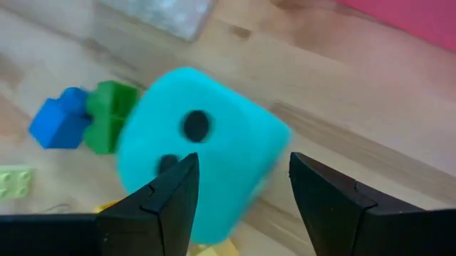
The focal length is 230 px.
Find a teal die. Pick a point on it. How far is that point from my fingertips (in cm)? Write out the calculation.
Where the fingertips would meet: at (250, 167), depth ~ 10.9 cm
Teal die: at (192, 116), depth ~ 11.9 cm
Forward = object depth - fingertip depth = 11.9 - 10.9 = 1.0 cm
Right of the fingertips ~ -2.8 cm
Down from the fingertips ~ -2.4 cm
Total distance = sqrt(forward**2 + right**2 + down**2) = sqrt(1.0**2 + (-2.8)**2 + (-2.4)**2) = 3.8 cm
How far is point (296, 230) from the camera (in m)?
0.174
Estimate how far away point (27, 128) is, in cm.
26.6
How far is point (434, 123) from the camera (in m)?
0.155
